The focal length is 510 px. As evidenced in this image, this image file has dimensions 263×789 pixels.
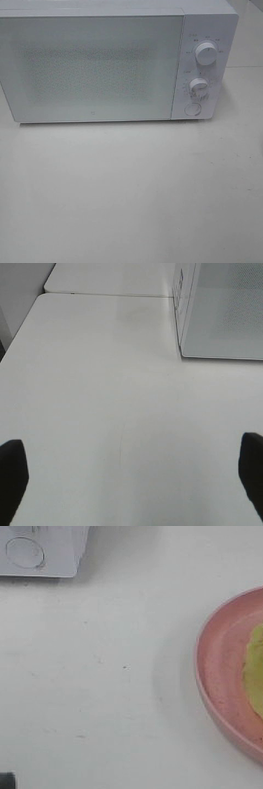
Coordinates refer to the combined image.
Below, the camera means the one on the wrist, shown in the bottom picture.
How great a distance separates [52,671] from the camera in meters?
0.47

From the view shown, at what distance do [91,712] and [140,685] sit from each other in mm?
49

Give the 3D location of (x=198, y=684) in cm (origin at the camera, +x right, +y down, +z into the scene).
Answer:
(5.5, 2.2, 41.3)

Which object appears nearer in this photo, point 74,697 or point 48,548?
point 74,697

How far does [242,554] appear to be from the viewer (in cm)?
56.9

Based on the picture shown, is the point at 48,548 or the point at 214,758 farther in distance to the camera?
the point at 48,548

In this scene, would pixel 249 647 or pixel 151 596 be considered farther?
pixel 151 596

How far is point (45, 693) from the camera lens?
448 millimetres

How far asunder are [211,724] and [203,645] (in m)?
0.07

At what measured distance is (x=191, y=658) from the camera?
1.536ft

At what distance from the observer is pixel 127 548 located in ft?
1.91

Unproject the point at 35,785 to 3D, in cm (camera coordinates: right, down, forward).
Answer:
(-7.2, 9.7, 39.1)

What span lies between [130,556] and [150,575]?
1.58 inches

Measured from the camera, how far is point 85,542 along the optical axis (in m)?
0.56

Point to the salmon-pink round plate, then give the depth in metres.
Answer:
(221, 671), 0.447 metres

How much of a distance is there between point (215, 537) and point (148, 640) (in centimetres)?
17.9

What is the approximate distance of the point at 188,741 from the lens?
41.0 cm

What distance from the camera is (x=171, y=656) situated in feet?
1.55
